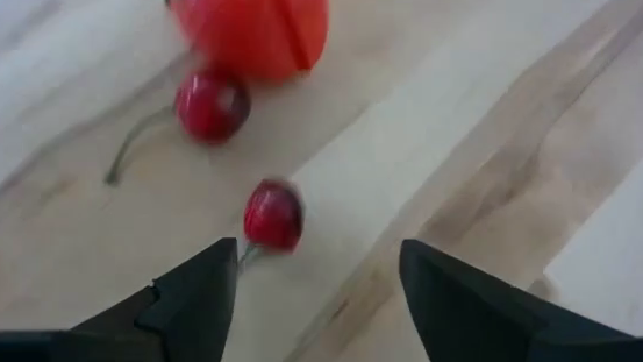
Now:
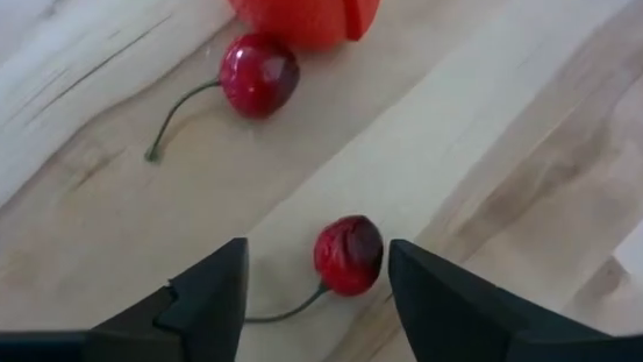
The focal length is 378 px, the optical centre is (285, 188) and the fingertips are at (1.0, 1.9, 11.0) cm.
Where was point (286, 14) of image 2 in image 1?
[235, 50]
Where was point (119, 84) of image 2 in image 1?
[78, 110]
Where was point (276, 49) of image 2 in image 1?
[228, 80]
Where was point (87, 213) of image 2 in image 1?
[46, 233]
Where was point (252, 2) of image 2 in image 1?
[205, 37]
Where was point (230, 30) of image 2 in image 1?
[186, 63]
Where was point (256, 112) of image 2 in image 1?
[211, 137]
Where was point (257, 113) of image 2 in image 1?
[212, 138]
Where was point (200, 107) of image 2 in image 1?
[157, 135]
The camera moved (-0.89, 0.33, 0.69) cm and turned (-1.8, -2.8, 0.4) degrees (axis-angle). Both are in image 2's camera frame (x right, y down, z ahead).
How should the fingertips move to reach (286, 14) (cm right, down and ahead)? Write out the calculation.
Same point in image 1: (235, 50)
Lens distortion: small
Corrected for the turn = (235, 50) rotated by (1.8, 2.8, -0.4) degrees = (252, 37)
Shift in x = 252 - 286 = -34 px
Pixels from centre = 252 - 285 = -33 px
Depth = (focal length · move right - pixels from centre · move ahead) / shift = (378 · (-0.89) - (-33) · 0.69) / (-34) = (-336.42 - (-22.77)) / (-34) = -313.65 / (-34) = 9.2 cm
Right of the camera = (x - centre x) · depth / focal length = (286 - 285) · 9.2 / 378 = 0.0 cm
Down from the camera = (y - centre y) · depth / focal length = (14 - 188) · 9.2 / 378 = -4.2 cm
Offset = (right, down, depth) - fingertips = (0.0, -4.2, 9.2) - (1.0, 1.9, 11.0) = (-1.0, -6.1, -1.8) cm
Between the fingers? no
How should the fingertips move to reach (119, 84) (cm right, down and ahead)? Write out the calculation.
Same point in image 1: (78, 110)
Lens distortion: small
Corrected for the turn = (78, 110) rotated by (1.8, 2.8, -0.4) degrees = (100, 101)
Shift in x = 100 - 119 = -19 px
Pixels from centre = 100 - 285 = -185 px
Depth = (focal length · move right - pixels from centre · move ahead) / shift = (378 · (-0.89) - (-185) · 0.69) / (-19) = (-336.42 - (-127.65)) / (-19) = -208.77 / (-19) = 11.0 cm
Right of the camera = (x - centre x) · depth / focal length = (119 - 285) · 11.0 / 378 = -4.8 cm
Down from the camera = (y - centre y) · depth / focal length = (84 - 188) · 11.0 / 378 = -3.0 cm
Offset = (right, down, depth) - fingertips = (-4.8, -3.0, 11.0) - (1.0, 1.9, 11.0) = (-5.8, -4.9, 0.0) cm
Between the fingers? no
